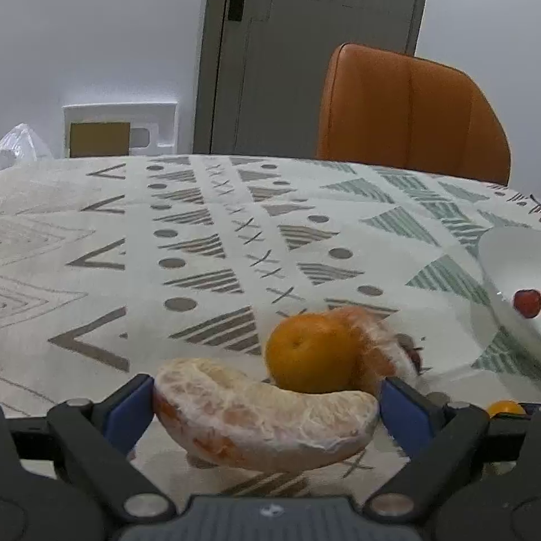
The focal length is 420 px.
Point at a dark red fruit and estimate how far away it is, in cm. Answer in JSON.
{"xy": [527, 302], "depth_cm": 26.1}
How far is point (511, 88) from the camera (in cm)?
104.6
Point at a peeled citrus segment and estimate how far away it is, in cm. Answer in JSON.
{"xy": [229, 419], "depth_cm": 11.8}
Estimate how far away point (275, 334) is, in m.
0.195
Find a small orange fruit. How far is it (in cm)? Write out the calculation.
Pixel: (310, 350)
Edges: (264, 353), (359, 353)
Span in pixels = 359 - 264 = 95 px
Real span ≈ 4.3 cm
Depth = focal length × real span / span in pixels = 420 × 4.3 / 95 = 19.0 cm
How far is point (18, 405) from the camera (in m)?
0.163
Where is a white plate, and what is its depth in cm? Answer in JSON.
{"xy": [517, 259], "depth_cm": 31.3}
